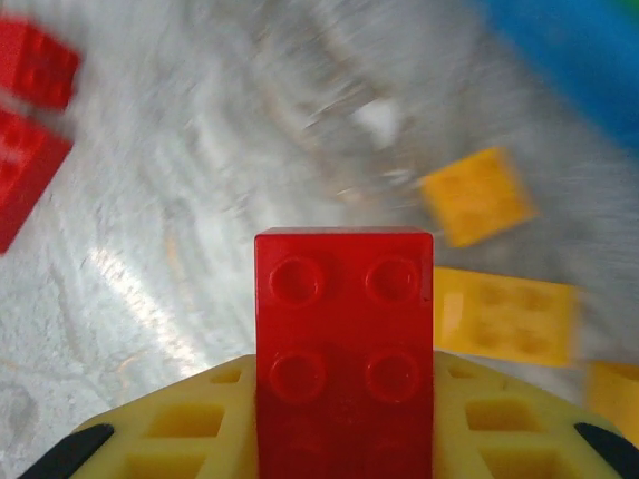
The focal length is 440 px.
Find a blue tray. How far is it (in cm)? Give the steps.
Position in the image: (620, 71)
Endpoints: (553, 81), (623, 5)
Span in pixels = sqrt((623 - 553)**2 + (81 - 5)**2) = 103 px
Actual span ~ 3.4 cm
Distance from the camera = focal length * actual span / span in pixels = 440 * 3.4 / 103 = 14.5 cm
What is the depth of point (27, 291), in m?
0.203
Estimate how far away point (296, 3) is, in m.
0.205
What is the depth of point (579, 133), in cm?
18.8
